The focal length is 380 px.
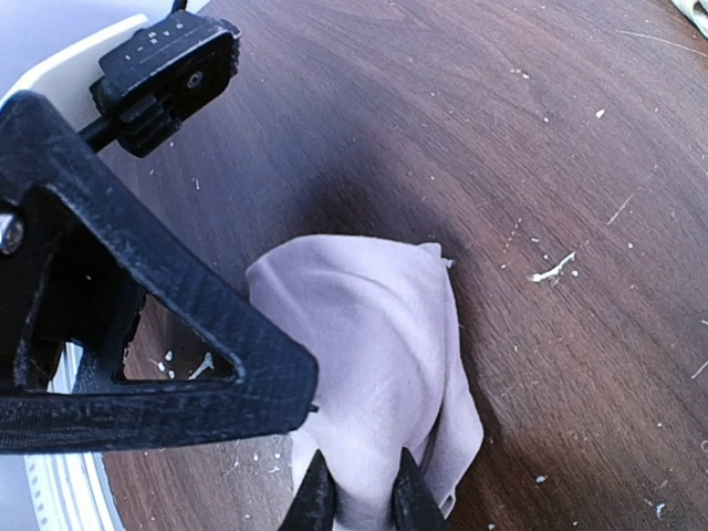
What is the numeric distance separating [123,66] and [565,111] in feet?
0.499

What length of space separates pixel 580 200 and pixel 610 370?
5.3 cm

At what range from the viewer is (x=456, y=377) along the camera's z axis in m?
0.101

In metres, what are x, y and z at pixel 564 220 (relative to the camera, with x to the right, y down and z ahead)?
(0.065, -0.013, 0.106)

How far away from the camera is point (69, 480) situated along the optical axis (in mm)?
165

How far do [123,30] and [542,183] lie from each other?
152 millimetres

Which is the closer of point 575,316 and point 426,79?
point 575,316

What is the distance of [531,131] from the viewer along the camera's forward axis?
119 mm

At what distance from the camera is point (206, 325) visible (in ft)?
0.213

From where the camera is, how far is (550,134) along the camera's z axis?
11.6 cm

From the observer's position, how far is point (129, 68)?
0.301 feet

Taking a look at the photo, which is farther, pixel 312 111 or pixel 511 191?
pixel 312 111

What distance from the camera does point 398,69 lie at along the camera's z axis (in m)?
0.155

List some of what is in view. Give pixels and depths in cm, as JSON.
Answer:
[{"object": "underwear", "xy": [364, 354], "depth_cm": 8.6}]

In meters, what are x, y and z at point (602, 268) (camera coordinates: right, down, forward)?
(0.073, 0.002, 0.096)

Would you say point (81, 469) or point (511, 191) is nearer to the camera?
point (511, 191)

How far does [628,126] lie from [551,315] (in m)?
0.075

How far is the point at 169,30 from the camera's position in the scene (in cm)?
9.9
